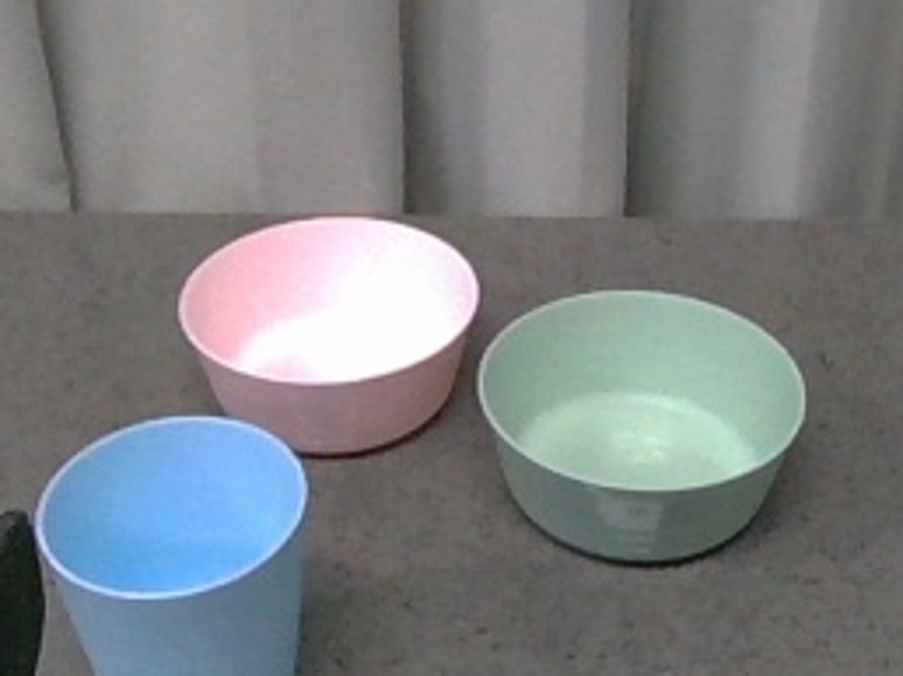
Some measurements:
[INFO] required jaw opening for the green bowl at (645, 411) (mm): 113
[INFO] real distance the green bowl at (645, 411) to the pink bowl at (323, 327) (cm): 14.6
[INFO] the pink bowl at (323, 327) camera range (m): 0.607
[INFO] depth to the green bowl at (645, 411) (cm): 55.6
